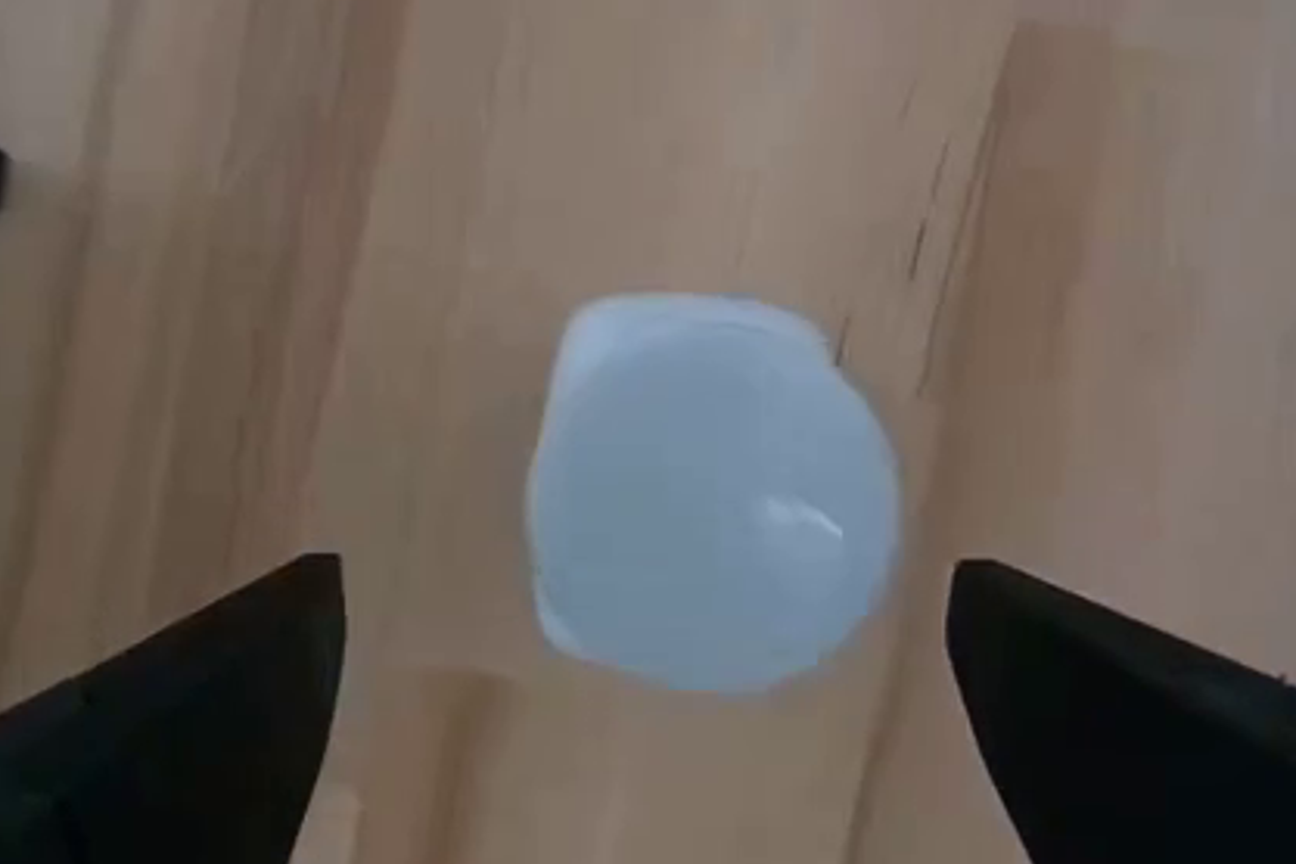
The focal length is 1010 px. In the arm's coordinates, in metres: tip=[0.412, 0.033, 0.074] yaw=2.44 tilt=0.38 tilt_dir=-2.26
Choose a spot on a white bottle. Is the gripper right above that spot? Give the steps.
White bottle: at (716, 473)
Going straight down, the gripper lands at: (668, 614)
Error right in the picture ≈ 0.005 m
Error up in the picture ≈ 0.015 m
Picture right, in the arm's axes = (cos(yaw), sin(yaw)) = (cos(2.44), sin(2.44)) = (-0.764, 0.645)
Picture up, in the arm's axes = (-sin(yaw), cos(yaw)) = (-0.645, -0.764)
Move = error right × picture right + error up × picture up = 0.005 × (-0.764, 0.645) + 0.015 × (-0.645, -0.764) = (-0.013, -0.008) m
New position = tip + move = (0.412, 0.033) + (-0.013, -0.008) = (0.399, 0.025) m
Length of the move = √((-0.013)² + (-0.008)²) = 0.015 m
Lined up (within 0.02 m)? 0.015 < 0.02, so yes
